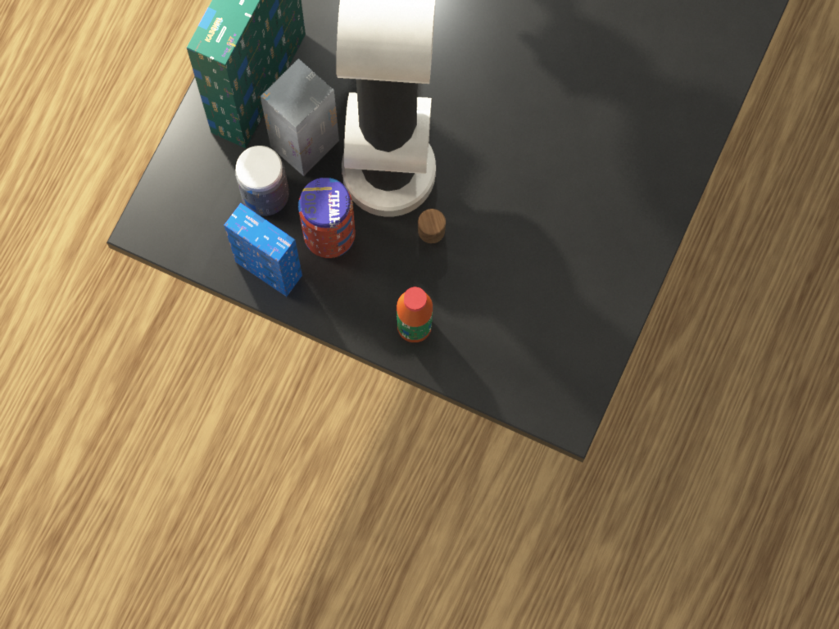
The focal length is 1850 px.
Query: Could you estimate how far the bottle at pixel 414,315 is from the camera? Measure in meters.
Result: approx. 2.5m
Query: Which is further into the scene, the box at pixel 301,116 or point 153,296?
Result: point 153,296
Query: how far the jar at pixel 327,217 from the bottle at pixel 414,315
Measure in meters.
Result: approx. 0.2m
Query: Which one's nearer, point 473,214 or point 791,127?
Result: point 473,214
Query: the depth at the jar at pixel 327,217? Measure in meters.
Result: approx. 2.5m
Query: Is point 555,187 more remote from the camera than point 755,183?
Result: nope
Query: At what distance from the camera does point 207,77 appear? Measure in meters.
Result: approx. 2.4m
